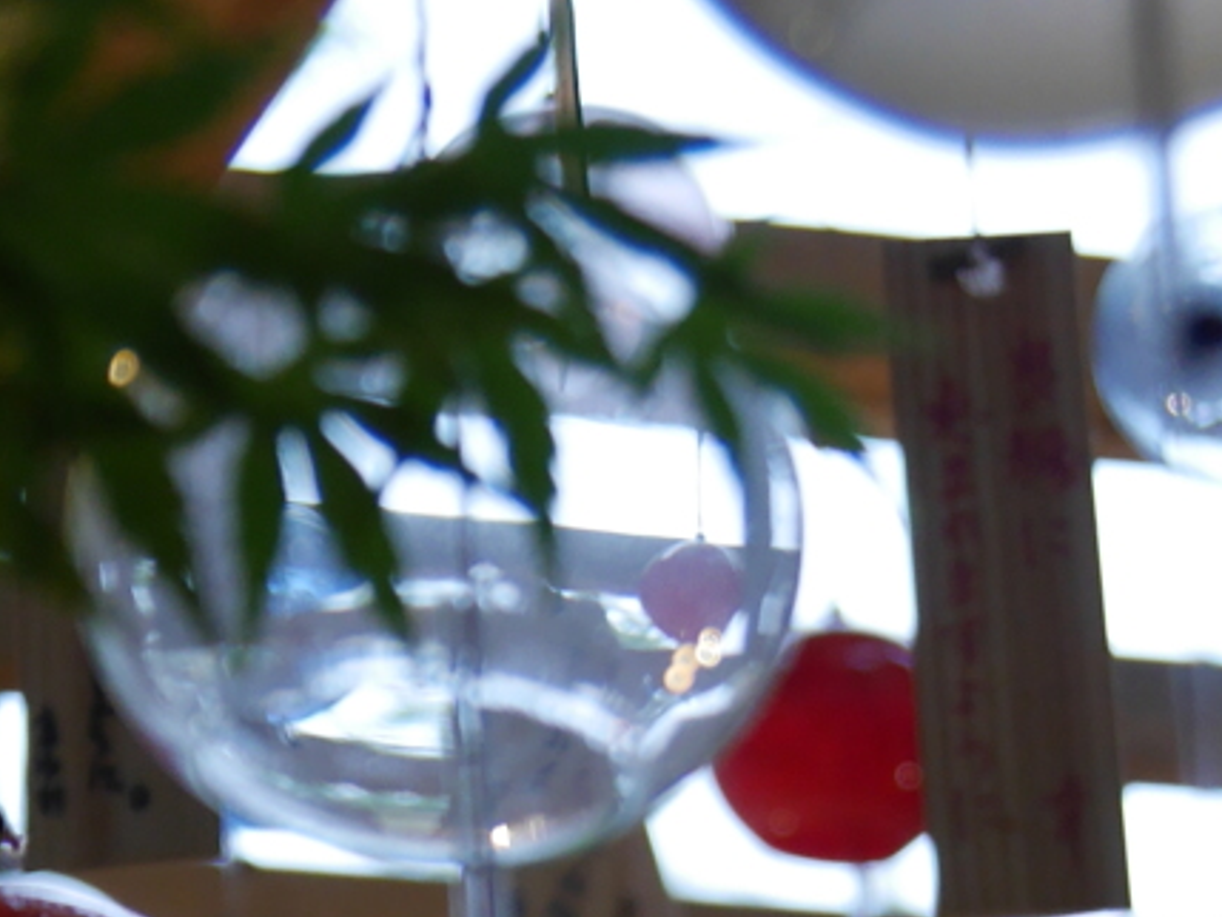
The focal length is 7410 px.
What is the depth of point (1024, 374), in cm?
130.3
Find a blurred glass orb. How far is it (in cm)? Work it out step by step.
Position in the image: (477, 650)
Edges: (135, 719), (799, 570)
Size in the image = √((799 − 135)² + (719 − 570)²) = 681 px
Physical size ≈ 8.2 cm
Distance = focal length × physical size ÷ size in the image = 7410 × 8.2 ÷ 681 = 89.2 cm
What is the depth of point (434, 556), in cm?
88.5
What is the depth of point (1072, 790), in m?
1.26
